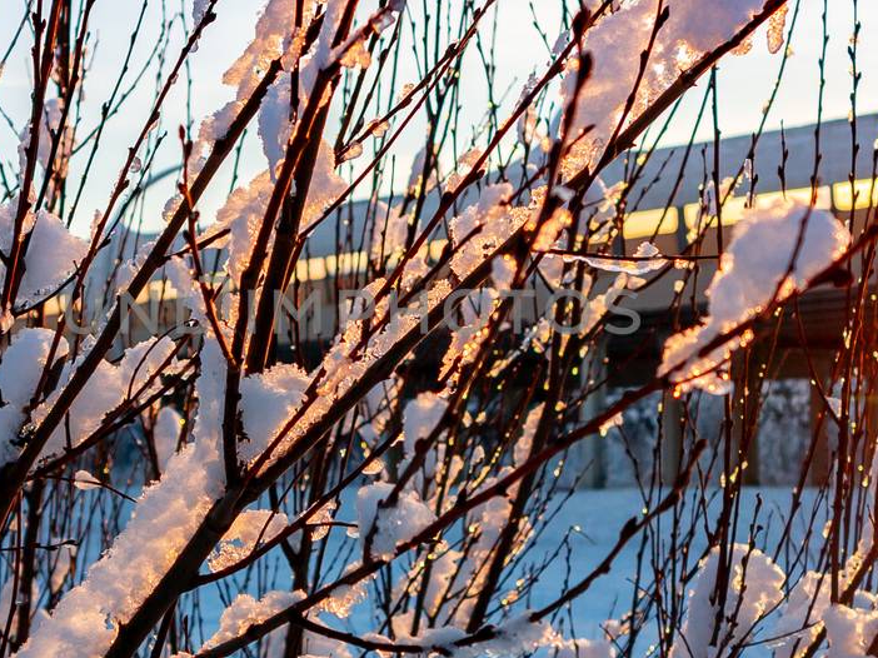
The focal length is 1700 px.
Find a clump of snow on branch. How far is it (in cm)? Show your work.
Pixel: (753, 285)
Opposite edges: (671, 383), (817, 209)
Apparent size = √((817 − 671)² + (383 − 209)²) = 227 px
True size ≈ 12.0 cm
Distance from the camera = focal length × true size ÷ apparent size = 1700 × 12.0 ÷ 227 = 89.9 cm
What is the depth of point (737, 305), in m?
0.897
